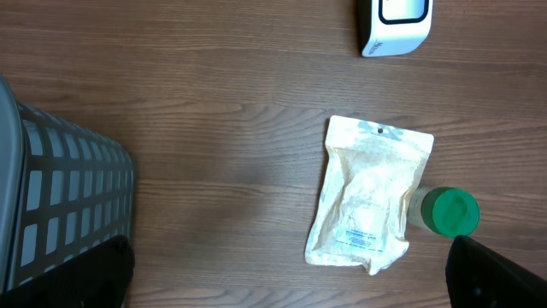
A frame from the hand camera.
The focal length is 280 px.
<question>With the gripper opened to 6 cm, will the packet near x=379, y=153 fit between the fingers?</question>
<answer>No.</answer>
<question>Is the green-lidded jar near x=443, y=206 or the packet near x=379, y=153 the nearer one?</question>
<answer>green-lidded jar</answer>
